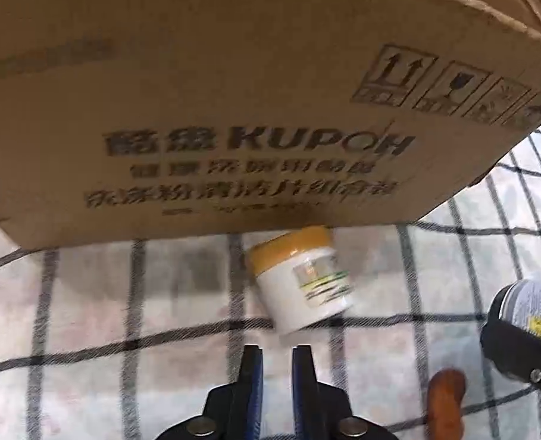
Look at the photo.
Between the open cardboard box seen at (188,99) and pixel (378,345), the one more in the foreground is the open cardboard box seen at (188,99).
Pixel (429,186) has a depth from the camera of 165 mm.
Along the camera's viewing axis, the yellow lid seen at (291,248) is 162 mm out.
